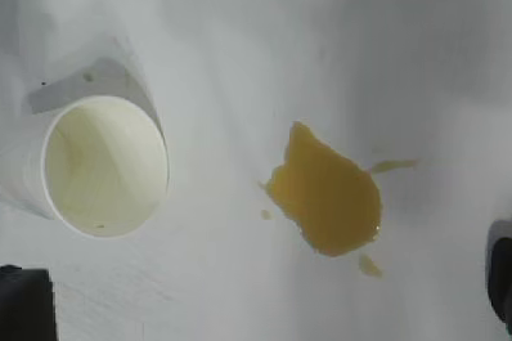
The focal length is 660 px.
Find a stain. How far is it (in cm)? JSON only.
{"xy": [318, 187], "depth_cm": 29.1}
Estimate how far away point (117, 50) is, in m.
0.340
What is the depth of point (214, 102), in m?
0.313
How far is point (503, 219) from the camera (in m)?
0.249
